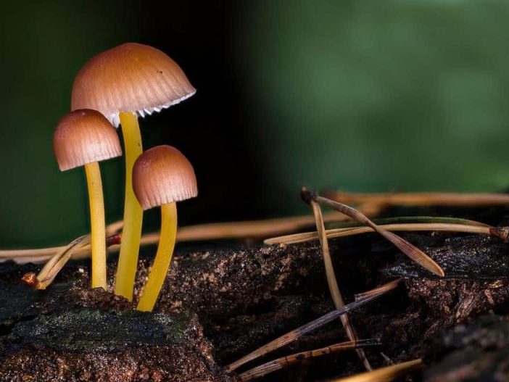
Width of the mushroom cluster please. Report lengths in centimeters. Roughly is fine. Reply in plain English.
The estimated width of the mushroom cluster is 2 centimetres.
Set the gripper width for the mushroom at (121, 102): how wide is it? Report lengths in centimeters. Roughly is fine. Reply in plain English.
The breadth of the mushroom at (121, 102) is about 2 centimetres.
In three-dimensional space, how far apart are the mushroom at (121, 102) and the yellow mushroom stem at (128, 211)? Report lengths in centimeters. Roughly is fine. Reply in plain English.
The 3D distance between the mushroom at (121, 102) and the yellow mushroom stem at (128, 211) comes to 2 centimetres.
